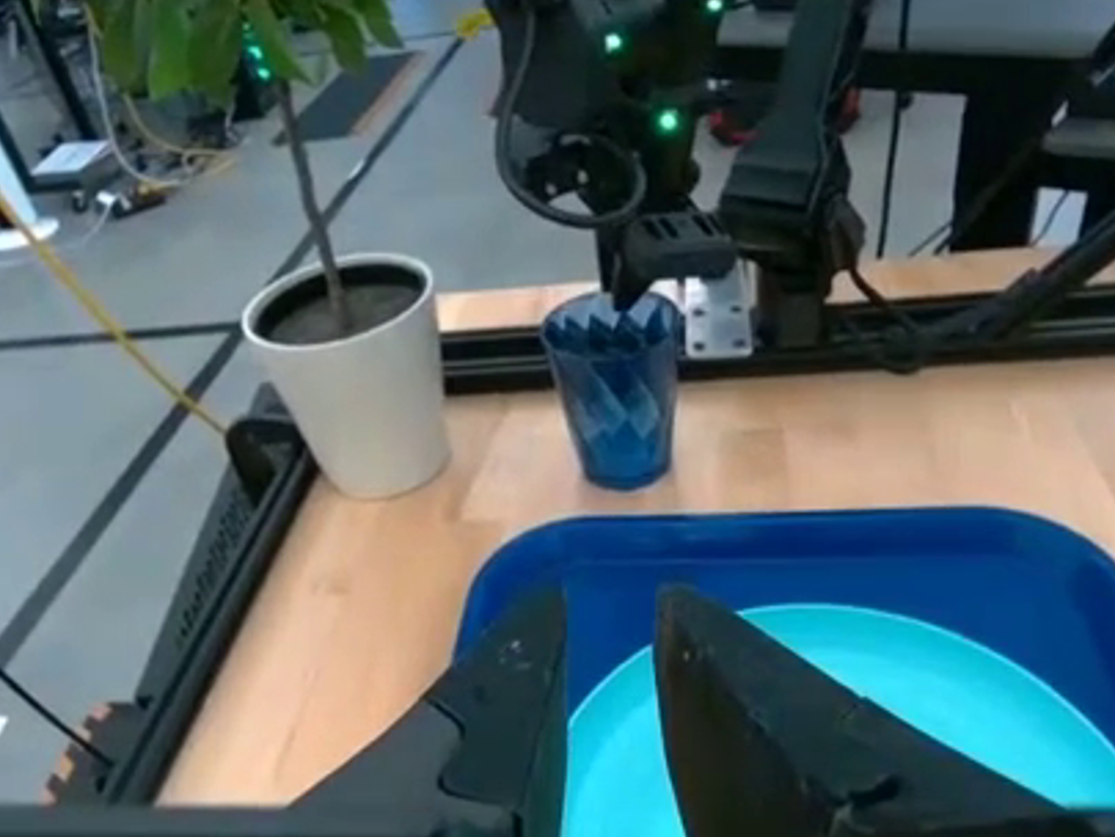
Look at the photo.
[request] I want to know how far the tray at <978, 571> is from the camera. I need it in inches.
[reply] 20.0in.
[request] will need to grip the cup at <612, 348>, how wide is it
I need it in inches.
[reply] 3.0in.
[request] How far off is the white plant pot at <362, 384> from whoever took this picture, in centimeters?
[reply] 56.8cm.
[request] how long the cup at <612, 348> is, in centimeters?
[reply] 12.2cm.
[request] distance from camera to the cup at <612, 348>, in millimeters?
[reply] 557mm.
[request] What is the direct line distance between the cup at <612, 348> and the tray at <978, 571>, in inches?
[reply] 9.9in.
